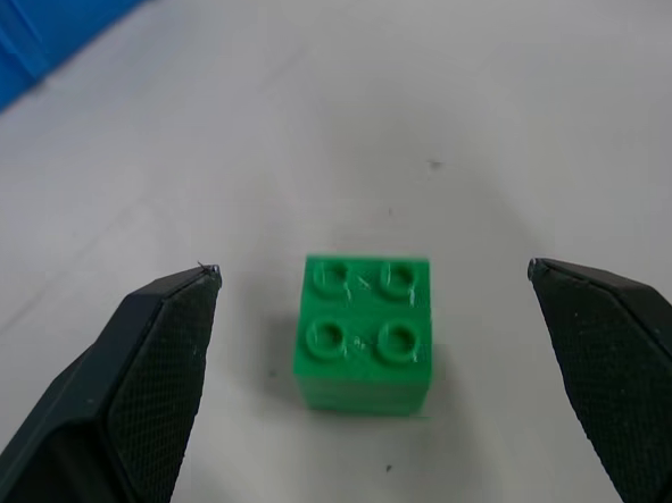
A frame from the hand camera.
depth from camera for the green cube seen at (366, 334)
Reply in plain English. The green cube seen at (366, 334) appears at a camera distance of 11.3 centimetres.
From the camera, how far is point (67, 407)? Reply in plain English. The distance between the camera and point (67, 407) comes out to 5.6 centimetres.
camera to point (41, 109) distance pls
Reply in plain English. In camera coordinates, point (41, 109) has a depth of 22.9 centimetres.
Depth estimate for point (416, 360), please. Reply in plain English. From the viewpoint of this photo, point (416, 360) is 10.8 centimetres away.
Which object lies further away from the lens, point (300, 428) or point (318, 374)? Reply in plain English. Comparing point (318, 374) and point (300, 428), the more distant object is point (300, 428).
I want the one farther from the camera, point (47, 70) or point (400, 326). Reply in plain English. When point (47, 70) and point (400, 326) are compared by camera distance, the farther is point (47, 70).
